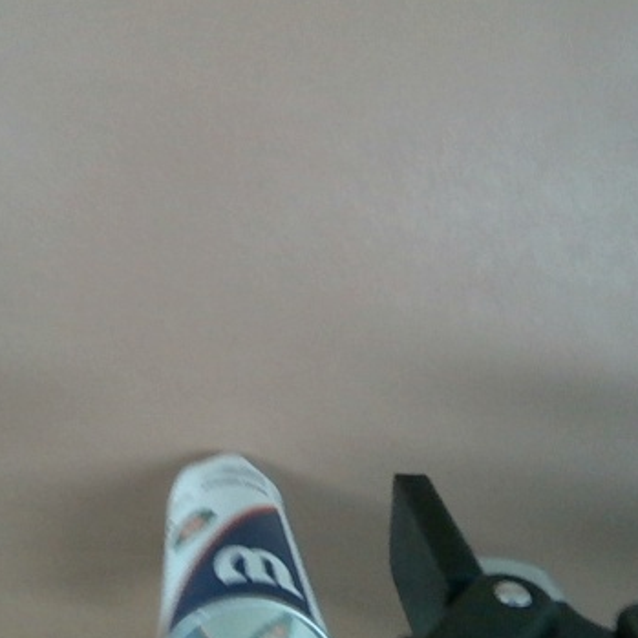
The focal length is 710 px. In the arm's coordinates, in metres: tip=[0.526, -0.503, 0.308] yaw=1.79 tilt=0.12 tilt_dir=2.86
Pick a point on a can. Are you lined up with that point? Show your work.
Can: pixel (242, 613)
Going straight down, the gripper lands at: (188, 344)
Offset right in the image ≈ 0.021 m
Offset up in the image ≈ -0.082 m
Image right, in the arm's axes = (cos(yaw), sin(yaw)) = (cos(1.79), sin(1.79)) = (-0.217, 0.976)
Image up, in the arm's axes = (-sin(yaw), cos(yaw)) = (-0.976, -0.217)
Move = offset right × image right + offset up × image up = 0.021 × (-0.217, 0.976) + (-0.082) × (-0.976, -0.217) = (0.075, 0.038) m
Goal = tip + move = (0.526, -0.503) + (0.075, 0.038) = (0.601, -0.465) m
Length of the move = √(0.075² + 0.038²) = 0.084 m
Lined up (within 0.02 m)? 0.084 ≥ 0.02, so no
